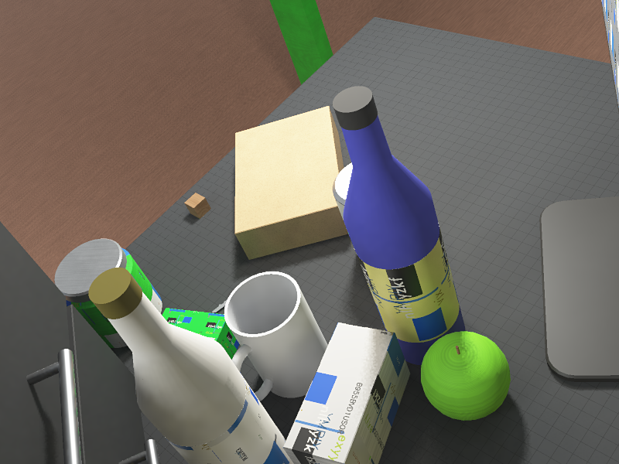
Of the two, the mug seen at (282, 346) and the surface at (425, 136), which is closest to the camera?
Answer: The mug seen at (282, 346).
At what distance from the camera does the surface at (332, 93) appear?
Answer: About 107.3 cm.
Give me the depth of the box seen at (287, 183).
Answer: About 89.0 cm.
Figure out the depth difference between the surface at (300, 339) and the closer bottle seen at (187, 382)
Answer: About 16.5 cm.
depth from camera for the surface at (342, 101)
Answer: About 54.0 cm.
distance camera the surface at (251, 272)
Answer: About 87.7 cm.
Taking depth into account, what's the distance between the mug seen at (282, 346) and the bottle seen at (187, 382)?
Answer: About 16.8 cm.
